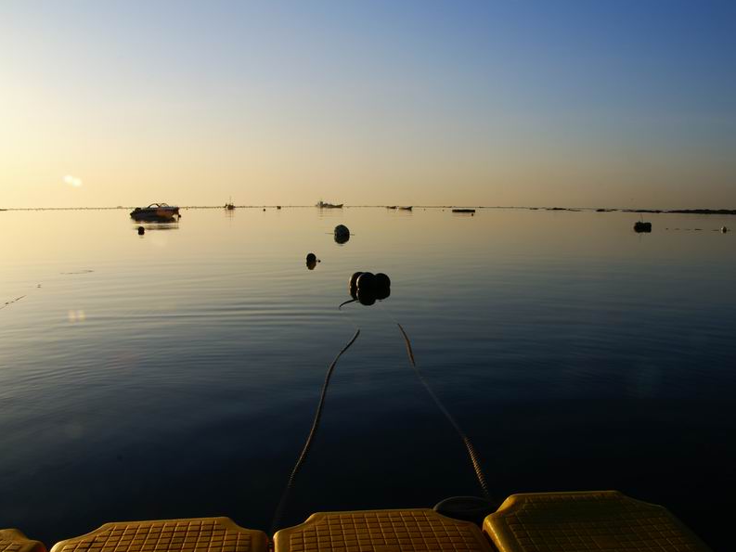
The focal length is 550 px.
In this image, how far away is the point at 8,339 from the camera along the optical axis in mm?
18597

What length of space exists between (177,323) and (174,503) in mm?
13838

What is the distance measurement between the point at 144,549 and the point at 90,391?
8.63m

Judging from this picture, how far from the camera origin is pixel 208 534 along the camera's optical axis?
551 centimetres

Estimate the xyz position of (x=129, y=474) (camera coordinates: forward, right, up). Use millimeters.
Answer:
(8545, -3723, -3102)

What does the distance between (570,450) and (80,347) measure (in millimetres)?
14670

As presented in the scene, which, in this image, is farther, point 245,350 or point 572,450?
point 245,350

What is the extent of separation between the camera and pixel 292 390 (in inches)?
503

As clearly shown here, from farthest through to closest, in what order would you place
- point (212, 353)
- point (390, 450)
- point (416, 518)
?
point (212, 353)
point (390, 450)
point (416, 518)

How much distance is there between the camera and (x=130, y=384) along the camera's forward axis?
43.2 feet

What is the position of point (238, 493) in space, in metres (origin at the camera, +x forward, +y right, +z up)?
(7.92, -1.88, -3.15)

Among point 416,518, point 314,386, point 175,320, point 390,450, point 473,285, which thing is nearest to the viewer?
point 416,518

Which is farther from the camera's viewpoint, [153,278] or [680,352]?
[153,278]

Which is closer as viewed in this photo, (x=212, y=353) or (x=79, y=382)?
(x=79, y=382)

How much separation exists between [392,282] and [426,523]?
27662 millimetres

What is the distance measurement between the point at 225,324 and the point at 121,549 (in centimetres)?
1557

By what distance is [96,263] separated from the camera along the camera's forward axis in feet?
147

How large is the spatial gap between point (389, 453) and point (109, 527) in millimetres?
4647

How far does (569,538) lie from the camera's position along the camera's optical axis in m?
5.42

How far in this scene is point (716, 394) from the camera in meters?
12.5

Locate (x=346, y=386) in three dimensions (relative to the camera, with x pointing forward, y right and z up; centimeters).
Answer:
(1304, -51, -264)

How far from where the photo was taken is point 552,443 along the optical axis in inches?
376

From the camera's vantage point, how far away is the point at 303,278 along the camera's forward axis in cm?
3443
